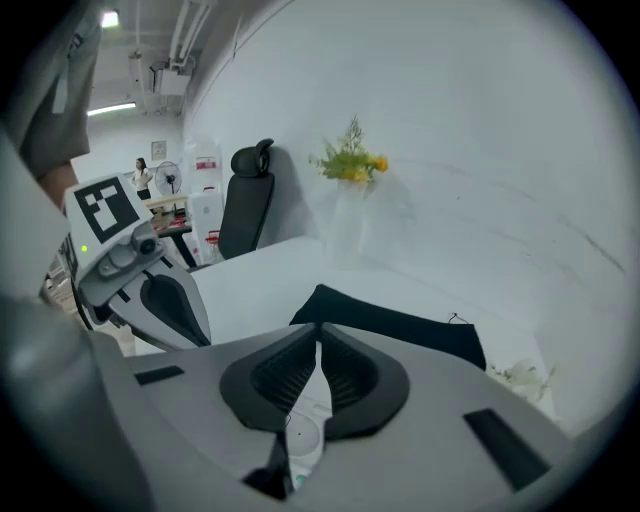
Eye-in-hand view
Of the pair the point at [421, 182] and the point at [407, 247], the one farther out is the point at [407, 247].
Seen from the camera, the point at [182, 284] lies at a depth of 12.6 cm.
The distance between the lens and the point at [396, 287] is 36.4 cm.
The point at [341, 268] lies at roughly 41.8 cm from the camera.
